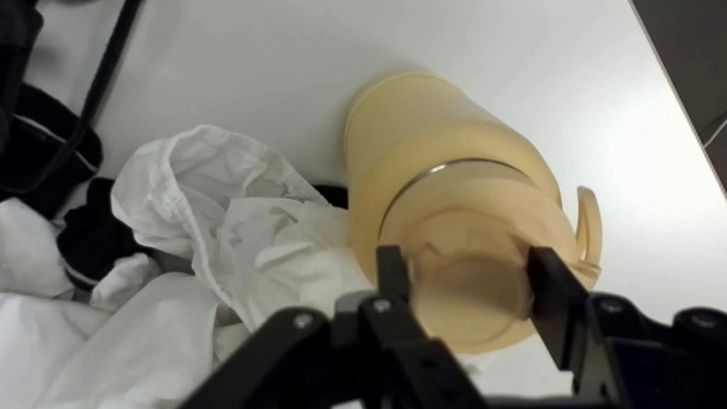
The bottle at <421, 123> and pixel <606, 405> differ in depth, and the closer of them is pixel <606, 405>.
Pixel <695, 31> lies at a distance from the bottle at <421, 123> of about 140.7 cm.
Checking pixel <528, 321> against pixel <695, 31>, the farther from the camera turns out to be pixel <695, 31>.
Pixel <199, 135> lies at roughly 33.8 cm from the camera.
